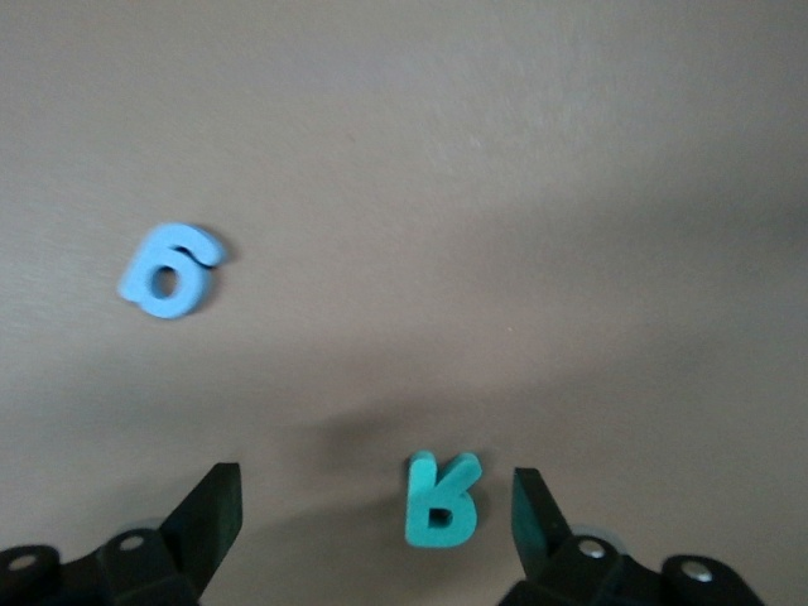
Is the teal letter located at [442, 500]'s pixel column index in the image higher than the pale blue letter located at [169, 270]'s? Format: JSON
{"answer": "yes"}
Suppose a gust pushed the teal letter located at [442, 500] leftward in the camera's view. Would that bring it nearer to the pale blue letter located at [169, 270] side to side? Format: JSON
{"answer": "yes"}
Sorting the pale blue letter located at [169, 270] and the teal letter located at [442, 500] by pixel row counted from the top, largest first, which ends up first in the list: the teal letter located at [442, 500] or the pale blue letter located at [169, 270]? Format: JSON
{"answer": "the teal letter"}
